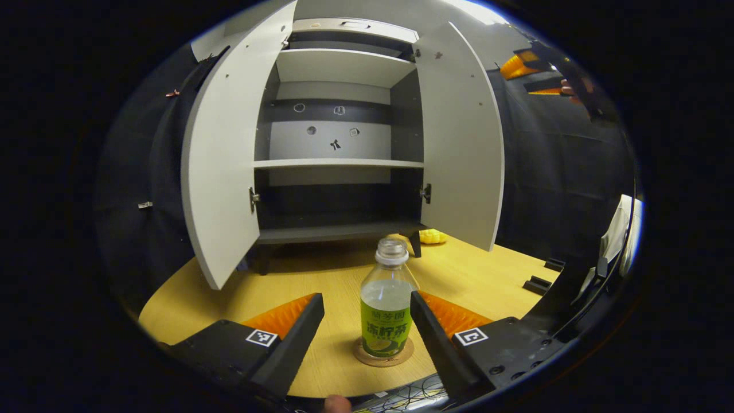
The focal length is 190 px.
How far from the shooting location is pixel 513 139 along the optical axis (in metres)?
0.933

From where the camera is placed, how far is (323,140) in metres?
0.658

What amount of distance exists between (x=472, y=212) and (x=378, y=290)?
0.982 feet

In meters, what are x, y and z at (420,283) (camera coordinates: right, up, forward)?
(0.138, -0.214, 0.423)

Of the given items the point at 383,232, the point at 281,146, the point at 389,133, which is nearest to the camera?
the point at 383,232

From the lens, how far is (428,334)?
8.6 cm

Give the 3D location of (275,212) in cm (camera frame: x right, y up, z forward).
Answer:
(-34.5, -1.3, 63.7)

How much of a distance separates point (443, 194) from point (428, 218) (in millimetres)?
99

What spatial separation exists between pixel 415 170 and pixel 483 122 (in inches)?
11.57

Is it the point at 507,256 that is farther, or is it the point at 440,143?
the point at 507,256

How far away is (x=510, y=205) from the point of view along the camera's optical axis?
1047 millimetres

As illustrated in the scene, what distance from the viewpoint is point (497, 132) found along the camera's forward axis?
0.259m

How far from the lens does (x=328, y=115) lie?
2.085ft

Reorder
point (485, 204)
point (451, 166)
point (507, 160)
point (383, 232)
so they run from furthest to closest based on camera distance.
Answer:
point (507, 160), point (383, 232), point (451, 166), point (485, 204)

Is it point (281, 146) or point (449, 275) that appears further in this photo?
point (281, 146)

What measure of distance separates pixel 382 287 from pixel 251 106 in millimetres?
450

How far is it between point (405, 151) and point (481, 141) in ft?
1.157

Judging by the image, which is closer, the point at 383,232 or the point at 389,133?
the point at 383,232

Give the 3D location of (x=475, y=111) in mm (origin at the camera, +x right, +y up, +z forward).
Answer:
(239, 243, 293)

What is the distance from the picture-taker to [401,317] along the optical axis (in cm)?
15.6

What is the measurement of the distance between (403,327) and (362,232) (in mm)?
336

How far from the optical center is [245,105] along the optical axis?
0.823 ft

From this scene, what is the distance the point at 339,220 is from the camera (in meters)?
0.584
